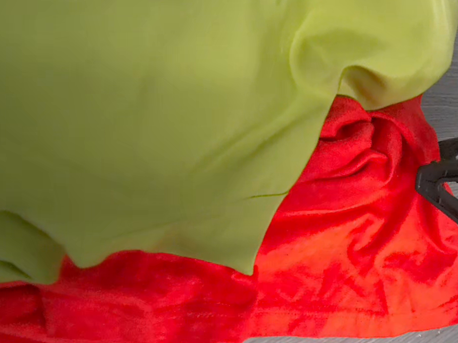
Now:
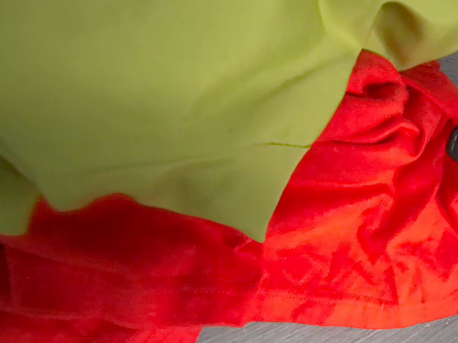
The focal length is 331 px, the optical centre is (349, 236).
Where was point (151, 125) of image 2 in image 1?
[151, 196]
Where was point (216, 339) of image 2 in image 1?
out of view
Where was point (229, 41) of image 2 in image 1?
[211, 123]
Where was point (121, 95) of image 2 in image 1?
[127, 178]
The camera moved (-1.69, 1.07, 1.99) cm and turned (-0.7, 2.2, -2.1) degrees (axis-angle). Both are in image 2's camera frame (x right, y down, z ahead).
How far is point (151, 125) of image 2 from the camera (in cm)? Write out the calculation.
In image 1: (151, 196)
Lens distortion: small, but non-square pixels can throw off triangulation
Depth ≈ 8.4 cm
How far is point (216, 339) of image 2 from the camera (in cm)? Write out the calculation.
In image 1: out of view, so can't triangulate
Depth ≈ 16.8 cm
